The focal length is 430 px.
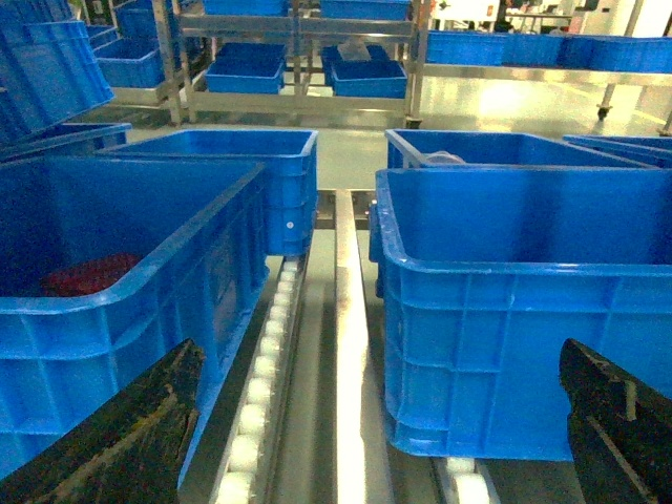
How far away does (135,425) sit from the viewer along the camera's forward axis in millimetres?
76

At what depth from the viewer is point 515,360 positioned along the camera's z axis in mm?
286

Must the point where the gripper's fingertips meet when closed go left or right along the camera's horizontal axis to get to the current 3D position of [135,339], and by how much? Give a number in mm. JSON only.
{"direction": "left", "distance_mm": 123}

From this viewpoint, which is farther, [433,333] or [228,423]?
[228,423]

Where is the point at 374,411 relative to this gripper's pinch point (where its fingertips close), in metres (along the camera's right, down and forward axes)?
(0.015, 0.105, 0.261)

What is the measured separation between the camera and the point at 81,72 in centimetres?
86.9

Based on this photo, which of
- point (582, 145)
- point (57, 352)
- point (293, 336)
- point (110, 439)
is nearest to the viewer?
point (110, 439)

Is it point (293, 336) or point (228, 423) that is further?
point (293, 336)

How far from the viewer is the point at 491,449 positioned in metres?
0.32

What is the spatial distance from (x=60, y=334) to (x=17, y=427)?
6.7 cm

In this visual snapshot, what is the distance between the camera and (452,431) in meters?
0.31

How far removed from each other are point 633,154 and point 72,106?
1079 mm

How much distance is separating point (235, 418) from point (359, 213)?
0.75 meters

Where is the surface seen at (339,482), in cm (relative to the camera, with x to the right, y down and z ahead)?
(-0.5, 16.1, 30.8)

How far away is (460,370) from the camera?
28.8 centimetres

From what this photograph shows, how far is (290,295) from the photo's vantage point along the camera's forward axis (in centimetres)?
60.2

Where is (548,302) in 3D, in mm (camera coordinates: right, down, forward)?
(127, 26, 267)

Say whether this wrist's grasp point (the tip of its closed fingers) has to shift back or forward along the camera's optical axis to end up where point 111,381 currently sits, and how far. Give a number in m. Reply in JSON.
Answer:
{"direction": "forward", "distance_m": 0.124}

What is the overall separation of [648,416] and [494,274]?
0.19 meters

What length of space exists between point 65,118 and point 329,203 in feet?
1.86

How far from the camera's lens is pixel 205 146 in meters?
1.00

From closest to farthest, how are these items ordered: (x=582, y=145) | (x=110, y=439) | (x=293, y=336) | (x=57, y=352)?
(x=110, y=439) → (x=57, y=352) → (x=293, y=336) → (x=582, y=145)

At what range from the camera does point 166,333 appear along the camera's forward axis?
0.28m

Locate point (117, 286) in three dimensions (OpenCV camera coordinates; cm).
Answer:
(-11.8, 1.3, 21.7)

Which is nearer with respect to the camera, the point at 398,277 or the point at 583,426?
the point at 583,426

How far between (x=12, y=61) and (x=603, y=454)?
0.94 m

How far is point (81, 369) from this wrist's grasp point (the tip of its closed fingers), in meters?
0.19
